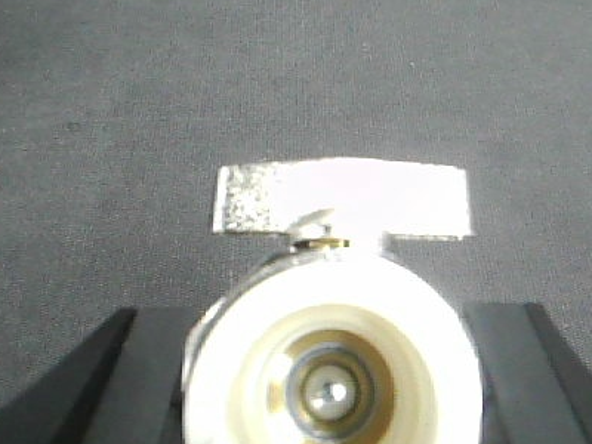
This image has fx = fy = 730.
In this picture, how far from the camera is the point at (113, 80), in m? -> Its depth is about 0.517 m.
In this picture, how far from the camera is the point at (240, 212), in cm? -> Around 13.2 cm.
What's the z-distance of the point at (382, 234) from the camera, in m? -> The depth is 0.126 m.
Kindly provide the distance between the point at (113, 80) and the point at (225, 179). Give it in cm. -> I get 40.9 cm.
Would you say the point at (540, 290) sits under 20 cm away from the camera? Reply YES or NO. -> NO.
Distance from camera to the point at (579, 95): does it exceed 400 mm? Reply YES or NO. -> YES.
